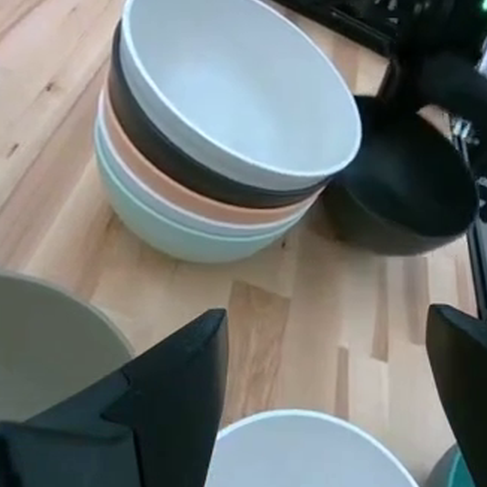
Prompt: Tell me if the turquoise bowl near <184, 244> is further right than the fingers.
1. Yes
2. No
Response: 2. No

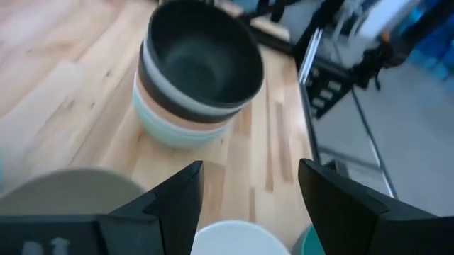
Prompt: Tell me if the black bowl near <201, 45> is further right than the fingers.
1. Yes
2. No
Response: 2. No

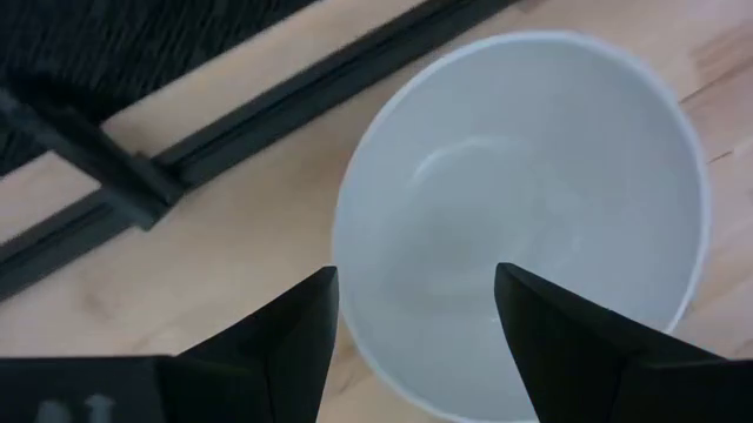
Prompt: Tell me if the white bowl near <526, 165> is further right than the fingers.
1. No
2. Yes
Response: 2. Yes

